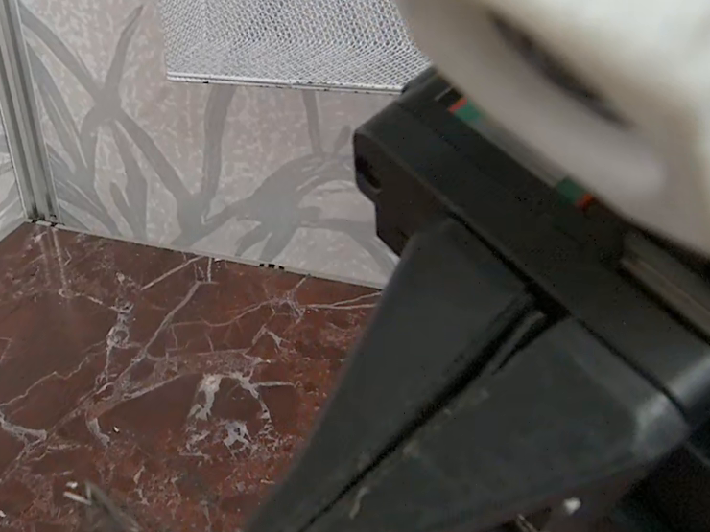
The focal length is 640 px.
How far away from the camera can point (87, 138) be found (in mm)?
737

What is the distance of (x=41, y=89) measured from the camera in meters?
0.717

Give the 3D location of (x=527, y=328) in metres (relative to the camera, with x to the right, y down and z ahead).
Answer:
(0.026, 0.010, 0.116)

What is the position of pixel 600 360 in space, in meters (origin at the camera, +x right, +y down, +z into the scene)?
(0.034, 0.013, 0.106)

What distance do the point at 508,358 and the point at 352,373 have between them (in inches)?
1.00

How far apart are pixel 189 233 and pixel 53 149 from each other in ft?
0.661

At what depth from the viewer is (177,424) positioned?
1.608 ft

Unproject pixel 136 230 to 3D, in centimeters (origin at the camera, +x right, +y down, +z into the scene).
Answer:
(-28.0, -4.3, 78.9)

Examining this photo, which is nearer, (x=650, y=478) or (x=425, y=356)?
(x=425, y=356)

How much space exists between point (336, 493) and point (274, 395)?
0.426 m

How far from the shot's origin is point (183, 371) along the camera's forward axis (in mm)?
537

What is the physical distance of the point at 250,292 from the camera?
2.094ft

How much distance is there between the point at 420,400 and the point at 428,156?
43mm

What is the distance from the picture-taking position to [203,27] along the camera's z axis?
571 millimetres

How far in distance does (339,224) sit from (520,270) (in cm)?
61.3

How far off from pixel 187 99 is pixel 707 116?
0.692m

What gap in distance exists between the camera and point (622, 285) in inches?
4.48

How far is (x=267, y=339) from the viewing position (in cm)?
58.1

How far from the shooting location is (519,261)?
116mm
